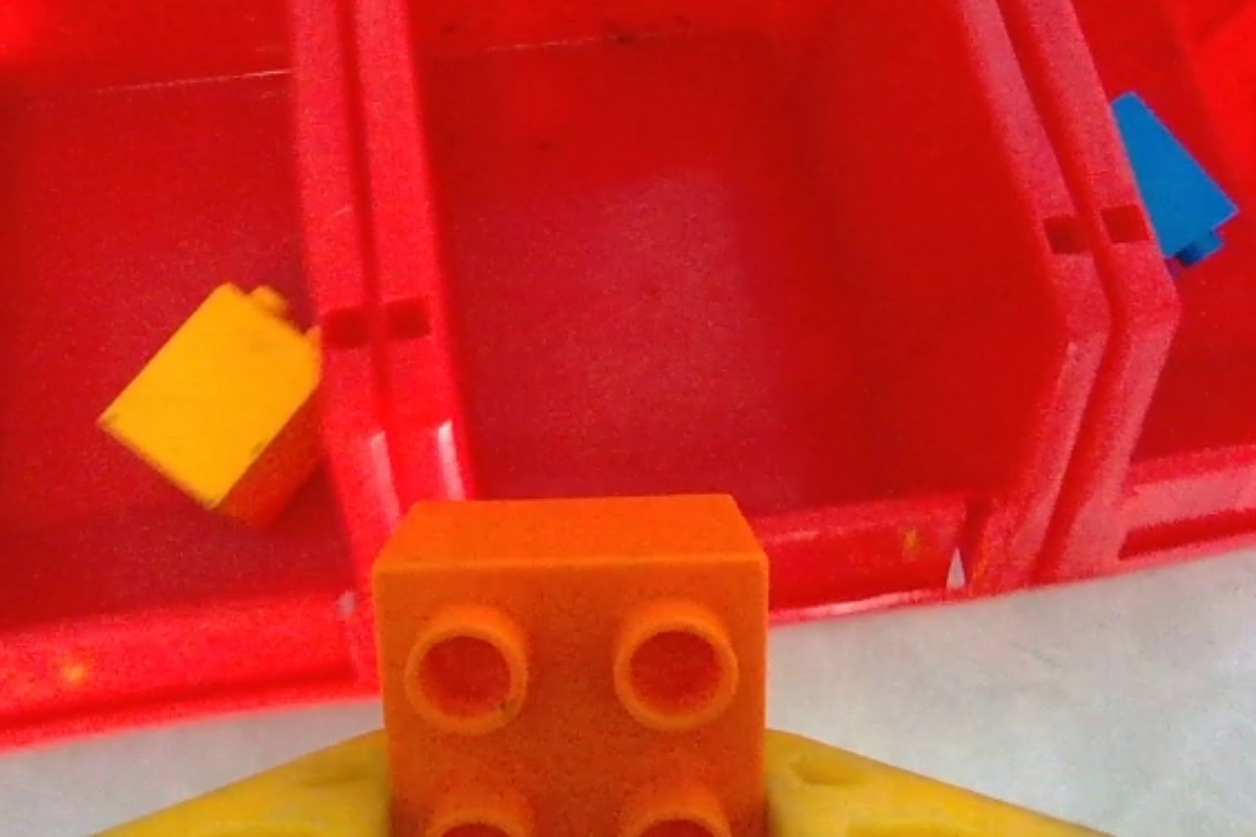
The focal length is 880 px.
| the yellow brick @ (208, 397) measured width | 1.6 in |
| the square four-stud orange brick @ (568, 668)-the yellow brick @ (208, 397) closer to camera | the square four-stud orange brick |
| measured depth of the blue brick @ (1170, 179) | 7.9 in |
